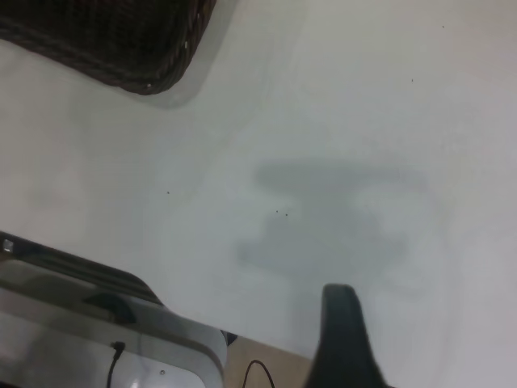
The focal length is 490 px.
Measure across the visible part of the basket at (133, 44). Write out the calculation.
Actual size ≈ 13.3 cm
Edge pixels: (23, 47), (196, 47)
Size in pixels = 196 - 23 = 173 px
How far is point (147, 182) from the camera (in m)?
0.481
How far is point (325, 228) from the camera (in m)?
0.485
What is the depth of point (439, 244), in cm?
48.7
